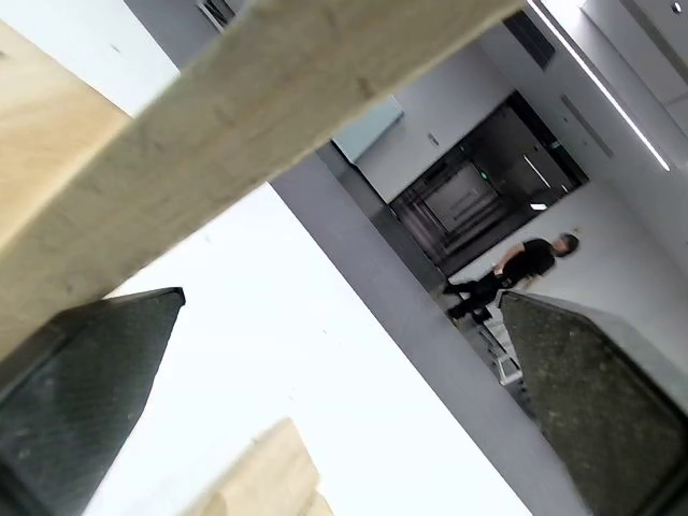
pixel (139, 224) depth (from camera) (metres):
0.069
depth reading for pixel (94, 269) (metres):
0.073
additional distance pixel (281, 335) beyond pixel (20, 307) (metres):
0.182
